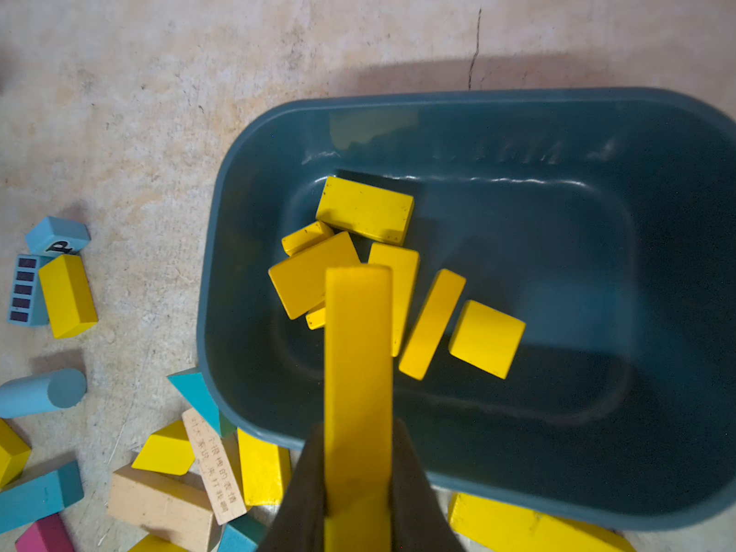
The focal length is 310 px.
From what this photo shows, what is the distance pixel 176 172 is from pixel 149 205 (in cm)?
3.6

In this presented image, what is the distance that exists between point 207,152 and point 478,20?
222 mm

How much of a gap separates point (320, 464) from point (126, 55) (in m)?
0.369

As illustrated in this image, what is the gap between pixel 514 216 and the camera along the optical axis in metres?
0.196

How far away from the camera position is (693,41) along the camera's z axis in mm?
190

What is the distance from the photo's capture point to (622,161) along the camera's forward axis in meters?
0.166

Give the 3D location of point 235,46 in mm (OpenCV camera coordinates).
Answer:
(-111, -178, 249)

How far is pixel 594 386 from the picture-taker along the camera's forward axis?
0.182m

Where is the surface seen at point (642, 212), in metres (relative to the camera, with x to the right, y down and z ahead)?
(0.150, -0.033, 0.177)

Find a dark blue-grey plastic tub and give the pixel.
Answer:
(674, 190)

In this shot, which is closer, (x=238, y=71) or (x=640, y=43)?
(x=640, y=43)

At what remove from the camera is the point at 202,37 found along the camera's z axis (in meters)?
0.256

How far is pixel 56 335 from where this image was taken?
245 mm

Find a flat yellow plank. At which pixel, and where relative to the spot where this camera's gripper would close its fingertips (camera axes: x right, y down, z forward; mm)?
[357, 344], offset (1, -33, -18)

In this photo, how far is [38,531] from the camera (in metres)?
0.232

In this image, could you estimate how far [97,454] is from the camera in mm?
246

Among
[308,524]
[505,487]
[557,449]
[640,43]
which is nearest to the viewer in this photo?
[308,524]

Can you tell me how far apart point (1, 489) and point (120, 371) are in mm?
151

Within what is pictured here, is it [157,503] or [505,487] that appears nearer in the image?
[505,487]
